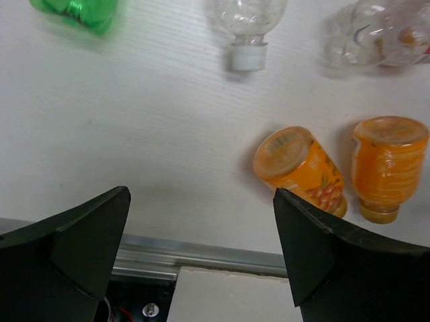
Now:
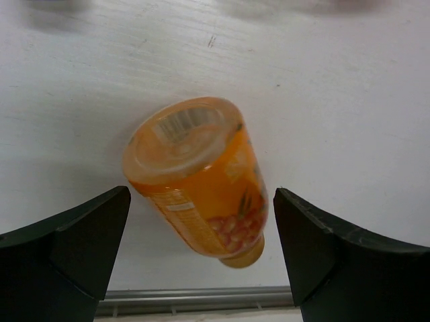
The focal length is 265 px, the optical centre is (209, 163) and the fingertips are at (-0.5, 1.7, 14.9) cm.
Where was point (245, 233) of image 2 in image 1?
[329, 196]
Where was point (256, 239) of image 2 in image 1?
[337, 199]
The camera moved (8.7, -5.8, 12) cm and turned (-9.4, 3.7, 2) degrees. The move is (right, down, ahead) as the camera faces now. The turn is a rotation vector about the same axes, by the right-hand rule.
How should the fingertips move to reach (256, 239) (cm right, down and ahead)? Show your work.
Same point in image 1: (337, 199)
Lens distortion: small
Without the rotation = (337, 199) rotated by (9.4, -3.7, -2) degrees = (316, 151)
Shift in y = 151 - 239 = -88 px
Pixels from centre = 151 - 163 = -12 px
Depth = (focal length · move down - pixels from centre · move ahead) / shift = (265 · (-5.8) - (-12) · 12) / (-88) = (-1537 - (-144)) / (-88) = -1393 / (-88) = 15.8 cm
Right of the camera = (x - centre x) · depth / focal length = (256 - 209) · 15.8 / 265 = 2.8 cm
Down from the camera = (y - centre y) · depth / focal length = (239 - 163) · 15.8 / 265 = 4.5 cm
Offset = (right, down, depth) - fingertips = (2.8, 4.5, 15.8) - (-0.5, 1.7, 14.9) = (3.3, 2.8, 0.9) cm
Is that point where the fingertips would close? no
